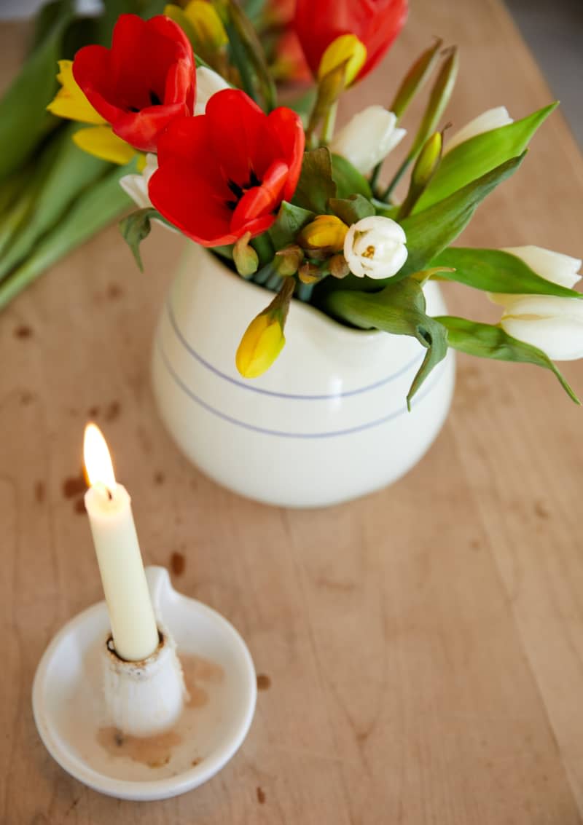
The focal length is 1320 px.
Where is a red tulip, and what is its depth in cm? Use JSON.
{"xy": [228, 168], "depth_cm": 61.7}
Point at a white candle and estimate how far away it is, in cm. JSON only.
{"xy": [118, 554], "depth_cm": 59.1}
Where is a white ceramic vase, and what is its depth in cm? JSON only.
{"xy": [296, 398], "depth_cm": 69.2}
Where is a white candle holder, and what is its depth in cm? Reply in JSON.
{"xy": [146, 699], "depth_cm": 66.8}
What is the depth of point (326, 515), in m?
0.80
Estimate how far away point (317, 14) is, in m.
0.69
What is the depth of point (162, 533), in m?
0.78
